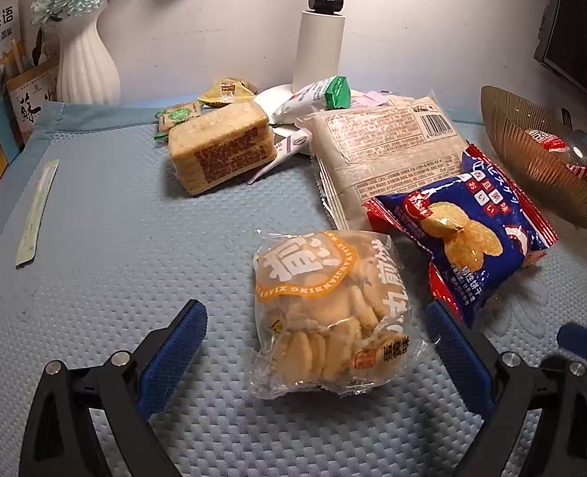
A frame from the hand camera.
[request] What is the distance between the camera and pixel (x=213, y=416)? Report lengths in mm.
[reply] 102 mm.
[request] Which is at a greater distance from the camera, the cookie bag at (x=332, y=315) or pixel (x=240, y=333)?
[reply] Pixel (x=240, y=333).
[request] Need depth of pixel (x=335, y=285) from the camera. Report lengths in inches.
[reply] 4.1 in.
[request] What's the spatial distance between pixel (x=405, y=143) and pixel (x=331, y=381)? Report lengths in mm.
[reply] 158 mm.
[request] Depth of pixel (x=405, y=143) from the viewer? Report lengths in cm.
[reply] 17.2 cm.
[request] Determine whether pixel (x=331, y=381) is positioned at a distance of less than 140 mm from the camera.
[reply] Yes.
